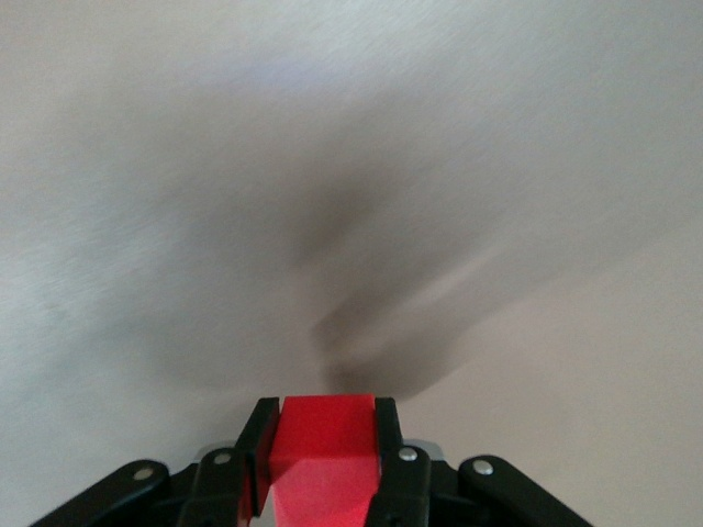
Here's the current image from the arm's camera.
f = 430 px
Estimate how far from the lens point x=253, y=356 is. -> about 18.3 cm
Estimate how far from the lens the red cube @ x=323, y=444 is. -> about 14.0 cm
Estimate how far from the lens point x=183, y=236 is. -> about 16.1 cm
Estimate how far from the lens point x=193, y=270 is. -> about 16.7 cm
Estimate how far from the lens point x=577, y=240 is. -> about 17.3 cm
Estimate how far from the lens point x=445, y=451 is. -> about 21.3 cm
